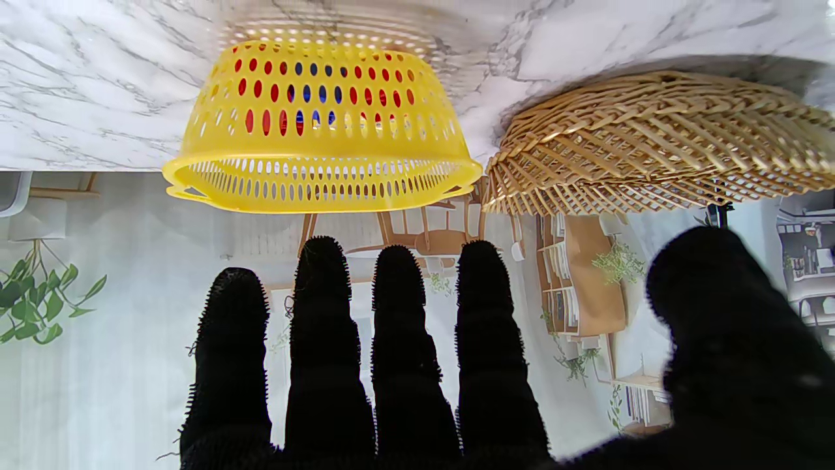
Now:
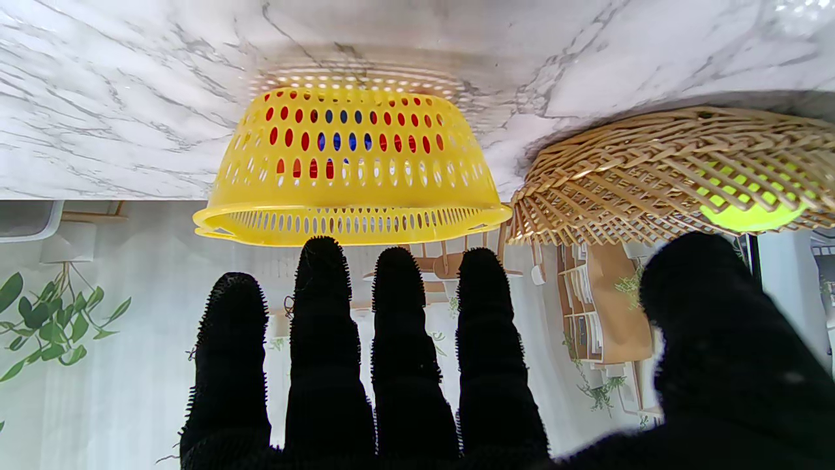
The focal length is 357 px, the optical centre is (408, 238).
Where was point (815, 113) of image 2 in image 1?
[774, 81]
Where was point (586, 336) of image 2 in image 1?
[563, 310]
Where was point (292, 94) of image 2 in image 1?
[261, 46]
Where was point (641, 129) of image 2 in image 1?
[608, 92]
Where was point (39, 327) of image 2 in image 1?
[11, 306]
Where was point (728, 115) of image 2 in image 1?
[691, 79]
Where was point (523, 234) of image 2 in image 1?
[496, 198]
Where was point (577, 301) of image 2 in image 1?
[555, 276]
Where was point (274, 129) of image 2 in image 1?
[243, 80]
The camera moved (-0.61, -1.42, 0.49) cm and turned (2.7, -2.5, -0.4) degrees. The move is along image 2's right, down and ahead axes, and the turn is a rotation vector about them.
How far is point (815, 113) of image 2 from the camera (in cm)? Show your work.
Same point in image 1: (774, 81)
Lens distortion: too large to triangulate
Depth by eye ~ 24.4 cm
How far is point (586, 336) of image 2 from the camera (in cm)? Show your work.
Same point in image 1: (563, 310)
Lens distortion: small
Without the rotation = (563, 310) rotated by (-2.7, 2.5, 0.4) degrees = (583, 331)
Shift in y = 331 - 336 = -5 px, too small to triangulate
Depth by eye ~ 93.1 cm
